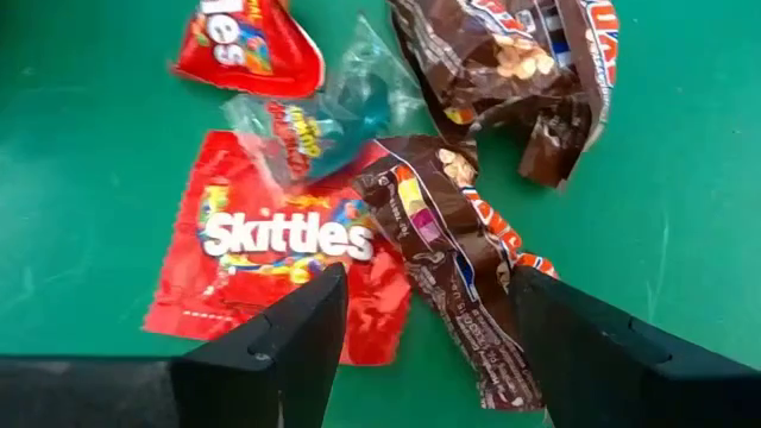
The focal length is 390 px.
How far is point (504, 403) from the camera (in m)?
0.114
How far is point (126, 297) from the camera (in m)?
0.133
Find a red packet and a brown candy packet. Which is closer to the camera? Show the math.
Red packet: at (250, 52), depth ≈ 14.1 cm
Brown candy packet: at (511, 58), depth ≈ 11.4 cm
Comparison: 11.4 < 14.1
Answer: brown candy packet
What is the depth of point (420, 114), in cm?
13.5
